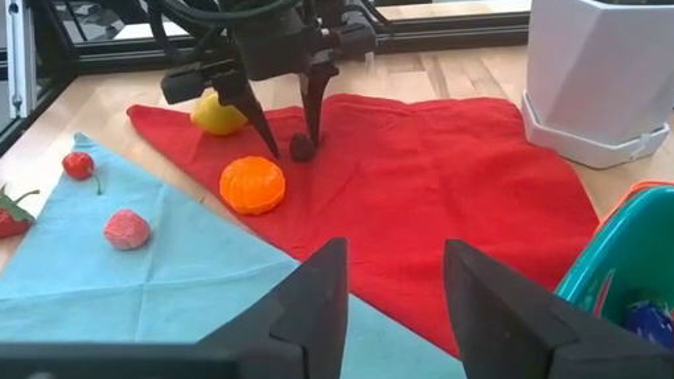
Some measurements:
Operator: Which way, left or right, should the view swing so the shot moves off the red strawberry located at x=5, y=219 and onto the lemon?
A. right B. left
Robot: A
Operator: Reading the photo right to left like a line of Arabic text, do you come to the lemon before or after the photo's centre?
A. before B. after
Robot: B
Operator: To retreat from the red strawberry located at x=5, y=219, should a gripper at the image's centre head right or left in the picture?
A. right B. left
Robot: A
